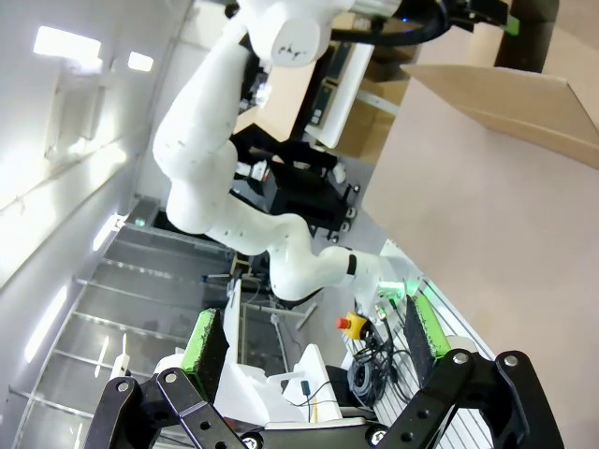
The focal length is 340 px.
1. How far into the scene is the red button at (345, 323), counting from the camera? Answer in a sentence.
That's 1.05 metres.
2. I'd like to know which is nearer the camera: the surface at (88, 293) or the surface at (331, 54). Tell me briefly.
The surface at (331, 54).
3. Which is closer to where the photo was taken from, the surface at (85, 96) or the surface at (51, 81)? Tell me briefly.
The surface at (51, 81), by the look of it.
4. So how far is the surface at (50, 272) from the red button at (345, 323)? Tell me briefly.
roughly 2.89 metres
5. is the surface at (50, 272) behind the surface at (407, 154) depth-wise
yep
6. does the camera sit more than 2 metres from the surface at (65, 188)
yep
7. If I drew a straight line from the surface at (51, 81) to the surface at (331, 54), how long would it be? Answer in a sentence.
I'd say 1.88 metres.
